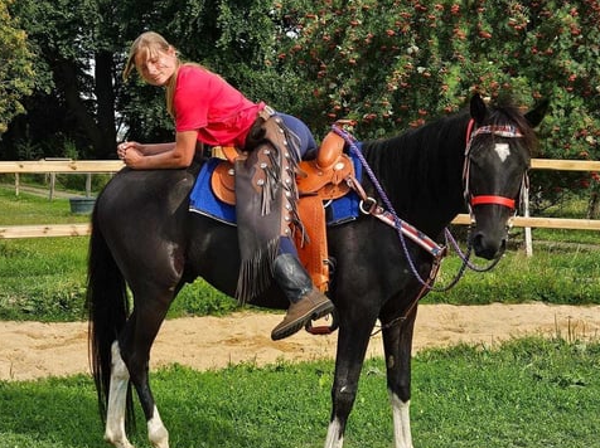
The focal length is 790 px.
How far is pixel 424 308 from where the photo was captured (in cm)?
864

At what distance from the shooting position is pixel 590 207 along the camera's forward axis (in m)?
13.6

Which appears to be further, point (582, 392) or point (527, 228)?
point (527, 228)

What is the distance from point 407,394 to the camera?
4413mm

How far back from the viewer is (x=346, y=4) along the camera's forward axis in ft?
41.3

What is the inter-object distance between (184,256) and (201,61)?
18.7 metres

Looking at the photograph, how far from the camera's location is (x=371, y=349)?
292 inches

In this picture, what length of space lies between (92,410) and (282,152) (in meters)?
2.53

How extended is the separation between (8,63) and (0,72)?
0.40 metres

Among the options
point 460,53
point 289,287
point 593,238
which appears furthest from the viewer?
point 593,238

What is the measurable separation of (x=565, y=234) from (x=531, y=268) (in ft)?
19.4

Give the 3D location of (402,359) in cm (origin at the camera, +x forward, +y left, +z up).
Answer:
(444, -58, -76)

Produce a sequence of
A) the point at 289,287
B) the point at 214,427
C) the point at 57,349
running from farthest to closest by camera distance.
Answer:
the point at 57,349, the point at 214,427, the point at 289,287

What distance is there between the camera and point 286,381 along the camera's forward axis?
6174mm

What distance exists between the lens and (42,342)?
7147mm

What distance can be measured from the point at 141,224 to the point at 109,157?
22.4 m

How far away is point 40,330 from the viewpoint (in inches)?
296

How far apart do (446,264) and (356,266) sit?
6.79m

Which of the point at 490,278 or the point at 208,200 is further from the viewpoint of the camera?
the point at 490,278

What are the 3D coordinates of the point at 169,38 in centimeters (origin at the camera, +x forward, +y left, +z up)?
(2231, 367, 522)

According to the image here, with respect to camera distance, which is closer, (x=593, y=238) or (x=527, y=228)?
(x=527, y=228)

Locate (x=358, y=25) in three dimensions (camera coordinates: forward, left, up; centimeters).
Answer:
(1204, -89, 300)

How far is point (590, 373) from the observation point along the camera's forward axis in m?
6.41
